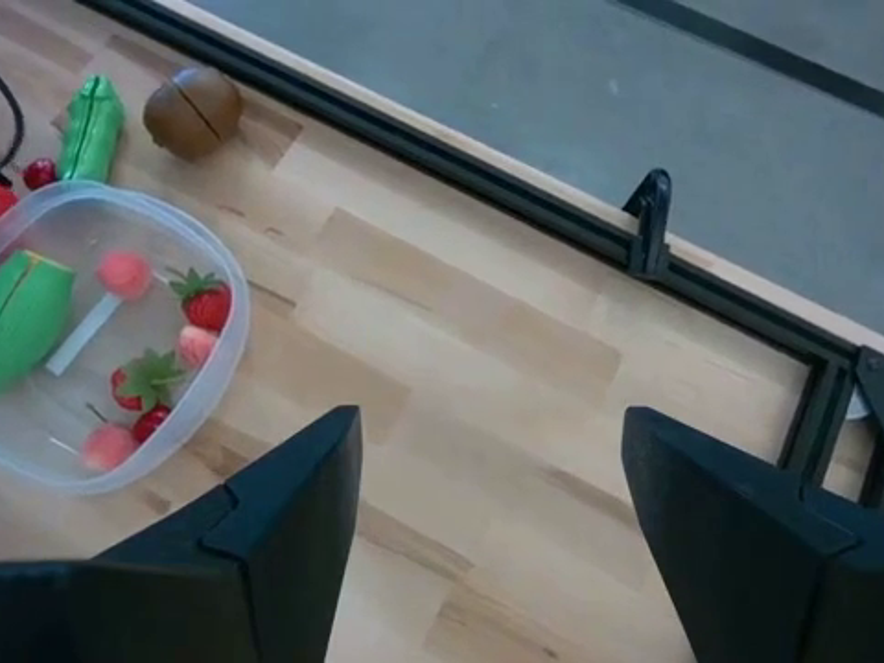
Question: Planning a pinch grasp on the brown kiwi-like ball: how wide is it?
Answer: 2.6 inches

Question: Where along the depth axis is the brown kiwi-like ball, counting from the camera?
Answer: 15.4 inches

